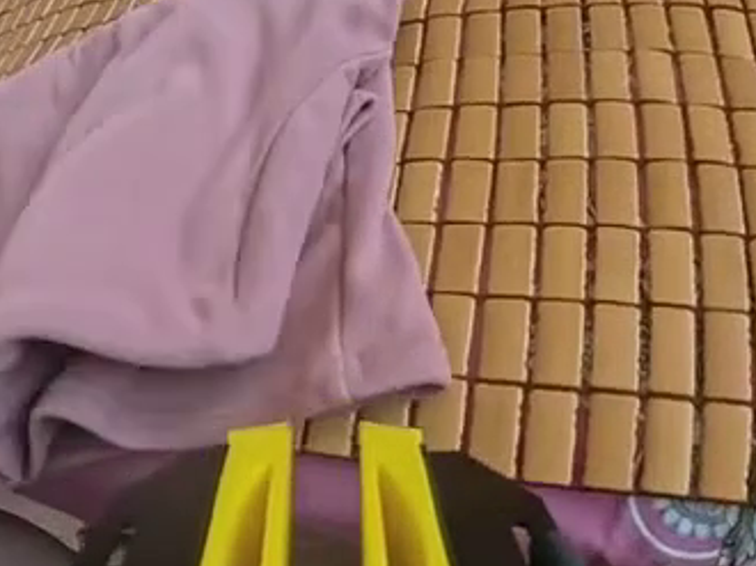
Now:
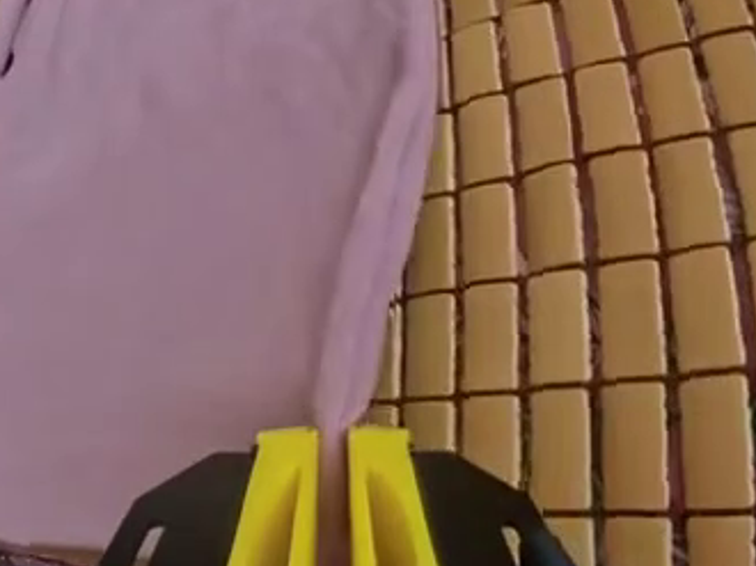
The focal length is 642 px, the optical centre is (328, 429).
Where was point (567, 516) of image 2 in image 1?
[668, 397]
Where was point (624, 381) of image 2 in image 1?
[713, 310]
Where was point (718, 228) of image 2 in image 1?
out of view
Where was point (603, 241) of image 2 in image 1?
[701, 217]
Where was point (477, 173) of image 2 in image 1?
[605, 149]
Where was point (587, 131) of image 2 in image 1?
[693, 144]
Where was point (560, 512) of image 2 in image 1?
[663, 394]
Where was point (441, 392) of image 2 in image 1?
[567, 295]
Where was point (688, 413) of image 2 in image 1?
out of view
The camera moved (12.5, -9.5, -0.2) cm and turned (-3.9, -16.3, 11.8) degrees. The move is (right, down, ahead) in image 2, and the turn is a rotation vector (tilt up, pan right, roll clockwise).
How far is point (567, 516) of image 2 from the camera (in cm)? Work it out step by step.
Same point in image 1: (668, 397)
Lens distortion: too large to triangulate
Depth ~ 20.5 cm
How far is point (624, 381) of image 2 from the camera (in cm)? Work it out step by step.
Same point in image 1: (713, 310)
Lens distortion: too large to triangulate
Depth ~ 19.8 cm
